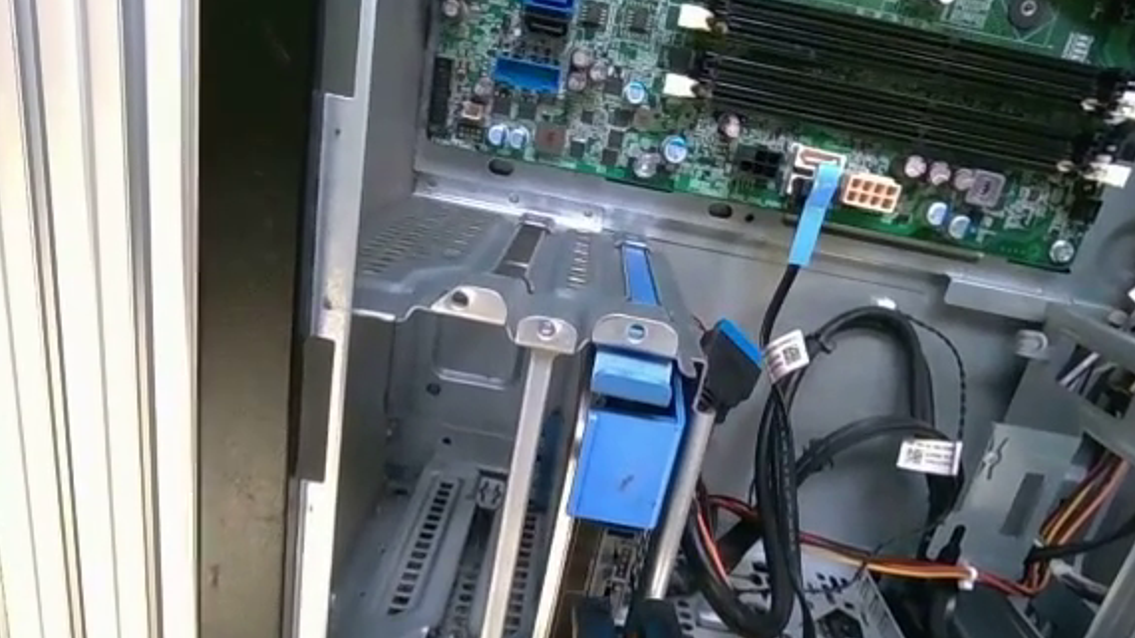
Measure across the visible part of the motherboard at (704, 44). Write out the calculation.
True size ≈ 23.6 cm
Edges: (437, 3), (1127, 109)
Size in pixels = √((1127 - 437)² + (109 - 3)²) = 698 px
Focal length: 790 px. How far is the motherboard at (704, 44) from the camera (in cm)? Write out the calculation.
Depth = focal length × true size / size in pixels = 790 × 23.6 / 698 = 26.7 cm
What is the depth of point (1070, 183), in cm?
28.4
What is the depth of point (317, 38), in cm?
12.9
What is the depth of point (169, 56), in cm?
29.7
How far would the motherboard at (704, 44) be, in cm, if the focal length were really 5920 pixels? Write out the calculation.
Depth = focal length × true size / size in pixels = 5920 × 23.6 / 698 = 200.2 cm
